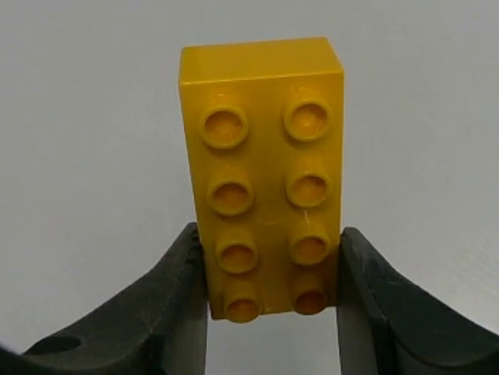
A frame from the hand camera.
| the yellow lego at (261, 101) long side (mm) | 62 |
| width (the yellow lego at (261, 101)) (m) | 0.03 |
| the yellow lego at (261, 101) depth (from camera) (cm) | 11 |
